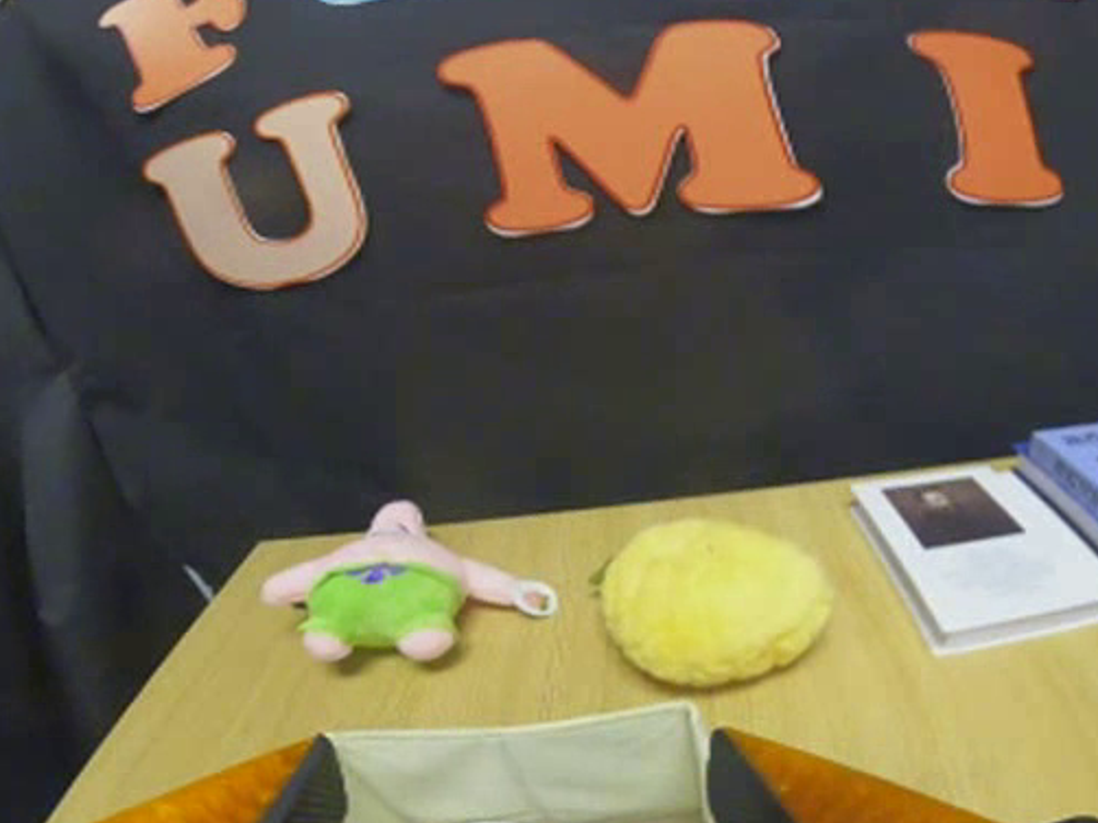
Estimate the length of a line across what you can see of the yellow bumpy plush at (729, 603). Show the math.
True span: about 16.5 cm
Endpoints: (602, 603), (832, 603)
Span in the image = 832 - 602 = 230 px
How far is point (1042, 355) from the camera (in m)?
0.67
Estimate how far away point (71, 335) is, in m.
0.82
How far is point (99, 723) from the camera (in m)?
0.91
